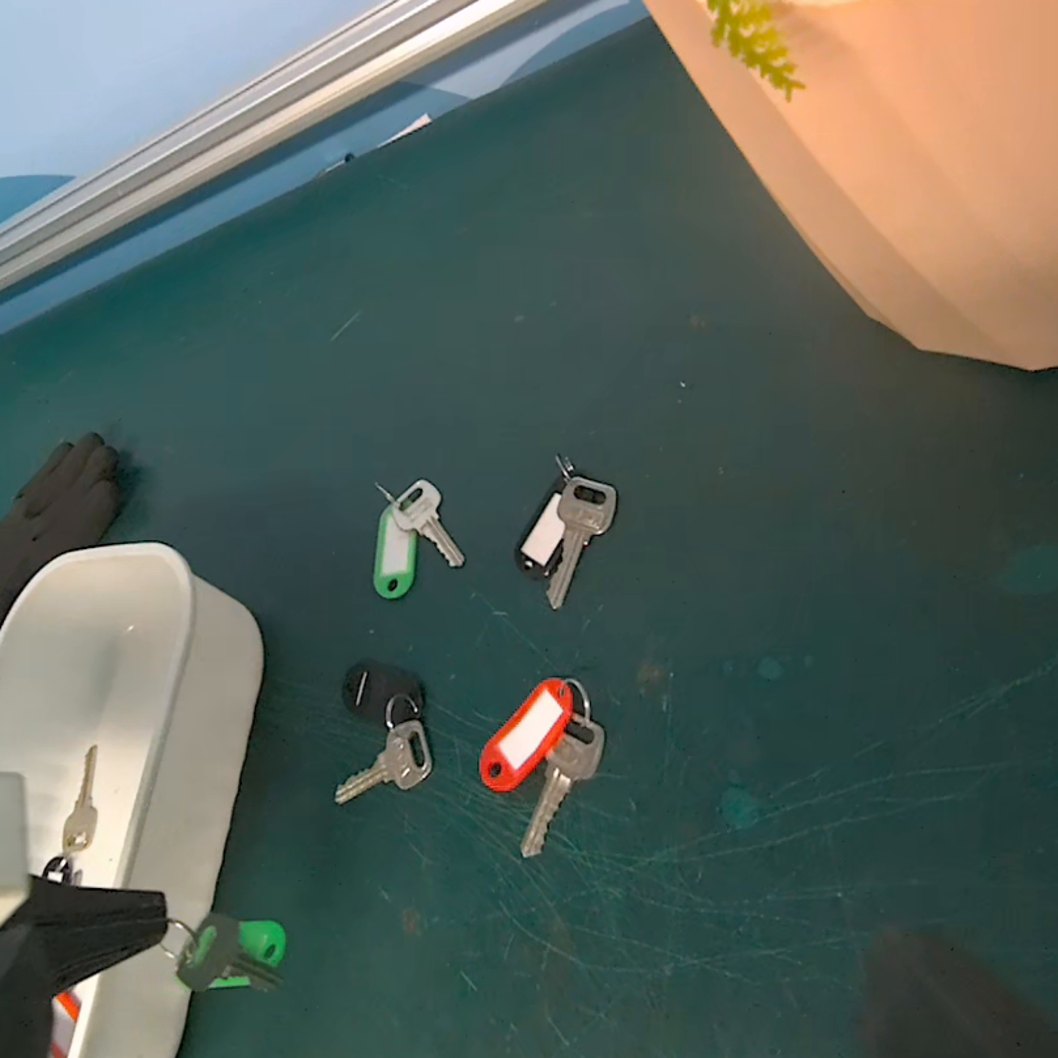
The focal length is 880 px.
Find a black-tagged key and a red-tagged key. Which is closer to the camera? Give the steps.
Black-tagged key: at (387, 696), depth ≈ 40.5 cm
Red-tagged key: at (518, 746), depth ≈ 35.5 cm
Depths: 35.5 < 40.5
Closer to the camera: red-tagged key
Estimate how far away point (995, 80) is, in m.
0.186
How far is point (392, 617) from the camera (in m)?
0.426
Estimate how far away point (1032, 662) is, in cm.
27.1
